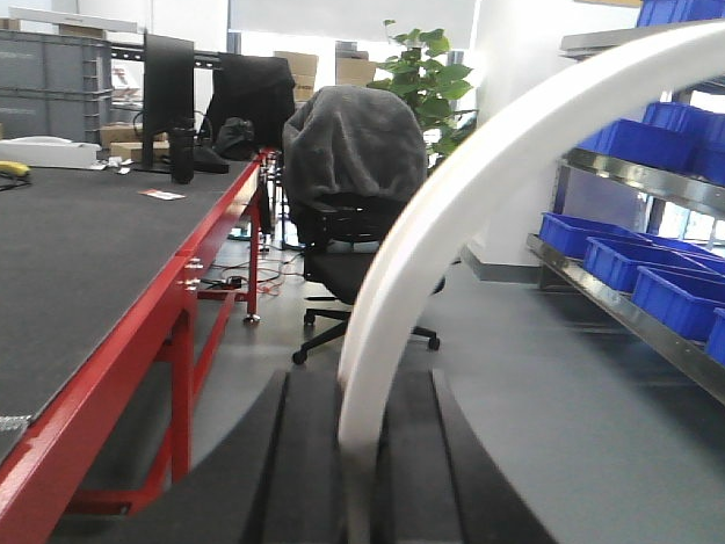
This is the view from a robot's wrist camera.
Report the depth value at the shelf located at <639, 325>. Round it. Reply in plain English.
Answer: Approximately 2.2 m.
What's the camera's distance to the blue bin located at <575, 234>? Round it. Reply in plain English.
Answer: Somewhere near 2.8 m.
What is the direct line distance between the blue bin located at <575, 234> and the curved white PVC pipe located at <477, 167>? Round it. Reply in plain English.
Answer: It comes to 2.9 m.
What is the distance between pixel <357, 313> and pixel <574, 233>, measured point to point? Round it. Reply in plain English.
Answer: The distance is about 2.9 m.
I'm checking: pixel <96, 251> further than 3 m from the camera?
Answer: no
For this photo, is pixel <254, 306> or the curved white PVC pipe located at <477, 167> closer to the camera? Reply in plain English.
Answer: the curved white PVC pipe located at <477, 167>
